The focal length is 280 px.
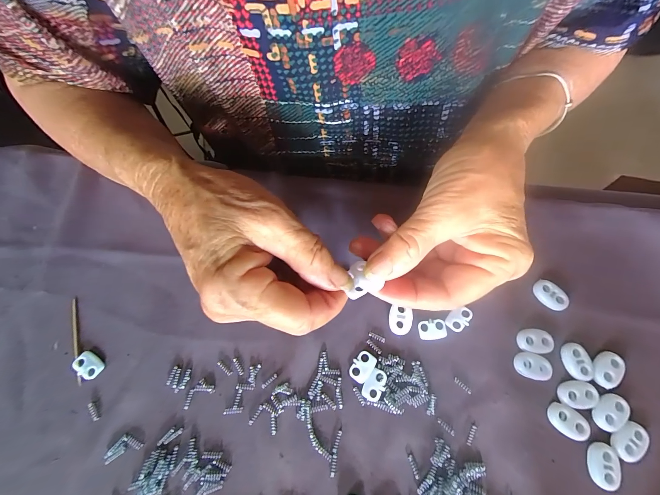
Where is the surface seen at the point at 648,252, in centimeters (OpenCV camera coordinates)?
(22.8, 0.3, 20.3)

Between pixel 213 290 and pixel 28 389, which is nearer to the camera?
pixel 213 290

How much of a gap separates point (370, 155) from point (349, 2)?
0.111 metres

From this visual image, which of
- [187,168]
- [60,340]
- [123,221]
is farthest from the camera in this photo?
[123,221]

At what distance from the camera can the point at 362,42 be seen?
163 millimetres

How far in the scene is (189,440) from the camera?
17.5 cm

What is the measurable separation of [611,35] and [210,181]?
26.9 cm

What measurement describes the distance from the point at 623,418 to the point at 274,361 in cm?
21.2

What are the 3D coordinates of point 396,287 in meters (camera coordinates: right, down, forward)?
(0.038, 0.023, 0.161)

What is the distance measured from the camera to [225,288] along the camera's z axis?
0.125 meters

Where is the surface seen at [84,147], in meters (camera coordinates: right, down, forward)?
(-0.162, -0.066, 0.188)

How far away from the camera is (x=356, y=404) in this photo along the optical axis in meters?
0.179

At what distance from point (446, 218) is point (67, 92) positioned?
0.264 metres

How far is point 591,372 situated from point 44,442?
34.4 centimetres

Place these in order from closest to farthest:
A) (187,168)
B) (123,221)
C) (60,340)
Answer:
(187,168) < (60,340) < (123,221)

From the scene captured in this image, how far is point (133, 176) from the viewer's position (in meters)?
0.158

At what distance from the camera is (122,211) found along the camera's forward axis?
23.0 cm

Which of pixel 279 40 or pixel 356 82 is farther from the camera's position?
pixel 356 82

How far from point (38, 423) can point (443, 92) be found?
0.338 meters

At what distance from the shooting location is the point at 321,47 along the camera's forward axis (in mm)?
165

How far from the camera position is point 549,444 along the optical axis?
0.170 m

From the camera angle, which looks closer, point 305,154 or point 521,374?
point 521,374

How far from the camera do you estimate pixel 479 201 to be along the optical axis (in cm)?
14.8
